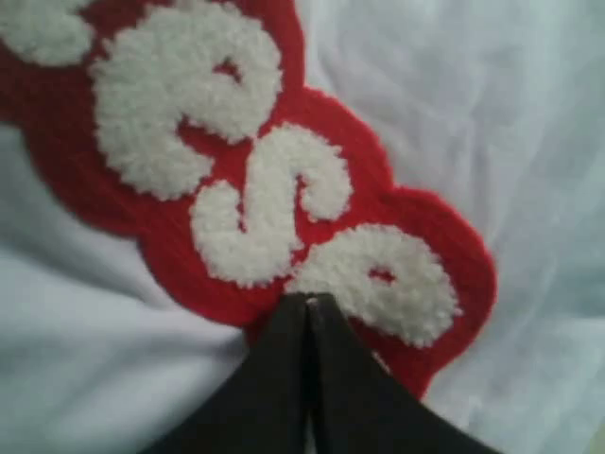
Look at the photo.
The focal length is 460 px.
How much more depth does the spot at pixel (520, 199) have than the spot at pixel (387, 375)? (Unit: centimeters) Write numbers in words.
four centimetres
Distance of the spot at pixel (267, 341) from the lens? (Unit: centimeters) Write numbers in words.
nine centimetres
The spot at pixel (316, 321): less than 5.6 centimetres from camera? Yes or no?
no
Find the depth of the spot at pixel (288, 418). (Unit: centimeters) Write numbers in words.
seven centimetres
How far apart, point to point, are the spot at pixel (520, 199) and the spot at pixel (267, 341)? (Unit: centimeters) Write numbers in words.
eight centimetres
How far is the spot at pixel (288, 418) to the spot at pixel (316, 321)? (Unit: centimeters) Write numbers in words.
three centimetres
